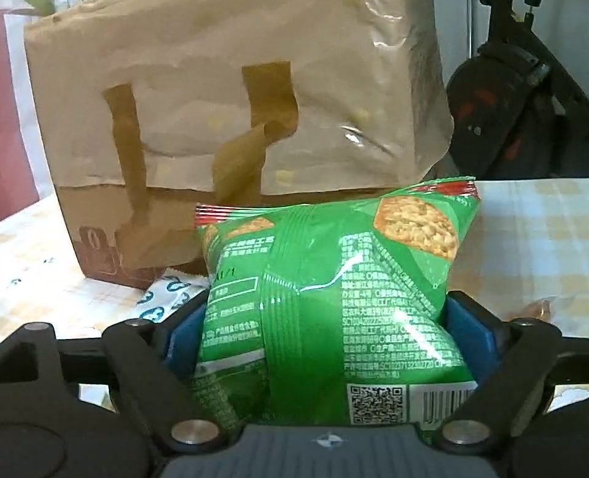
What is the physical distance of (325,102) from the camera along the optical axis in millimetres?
223

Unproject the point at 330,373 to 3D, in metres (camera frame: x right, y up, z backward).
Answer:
(0.008, -0.032, -0.105)

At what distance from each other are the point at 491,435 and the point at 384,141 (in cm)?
18.3

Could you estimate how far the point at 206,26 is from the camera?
0.745 ft

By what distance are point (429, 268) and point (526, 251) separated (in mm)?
242

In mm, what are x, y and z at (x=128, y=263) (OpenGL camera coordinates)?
(-129, -21, -342)

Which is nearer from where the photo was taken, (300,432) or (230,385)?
(300,432)

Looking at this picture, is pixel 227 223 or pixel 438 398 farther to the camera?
pixel 227 223

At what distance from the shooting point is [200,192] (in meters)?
0.275

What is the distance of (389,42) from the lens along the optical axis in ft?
0.651

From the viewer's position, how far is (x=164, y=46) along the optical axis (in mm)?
244

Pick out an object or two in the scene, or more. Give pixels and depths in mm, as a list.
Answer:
- exercise bike [552,75]: 1038 mm
- green snack bag [335,304]: 107 mm

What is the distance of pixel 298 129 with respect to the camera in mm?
235

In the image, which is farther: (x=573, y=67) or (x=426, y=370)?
(x=573, y=67)

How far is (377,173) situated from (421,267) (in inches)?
4.88

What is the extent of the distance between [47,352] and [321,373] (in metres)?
0.061

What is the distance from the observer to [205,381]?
10.8 centimetres

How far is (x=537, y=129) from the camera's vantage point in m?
1.145
